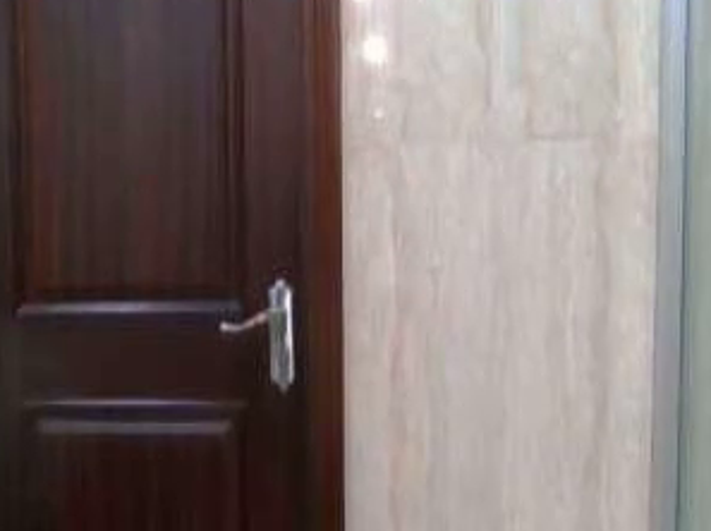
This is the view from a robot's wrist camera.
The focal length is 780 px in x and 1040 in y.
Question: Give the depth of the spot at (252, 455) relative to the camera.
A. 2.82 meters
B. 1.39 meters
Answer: B. 1.39 meters

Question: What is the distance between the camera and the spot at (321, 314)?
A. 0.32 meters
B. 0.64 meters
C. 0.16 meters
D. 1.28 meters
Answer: D. 1.28 meters

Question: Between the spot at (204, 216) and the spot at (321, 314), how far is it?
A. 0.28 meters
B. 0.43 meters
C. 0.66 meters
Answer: A. 0.28 meters

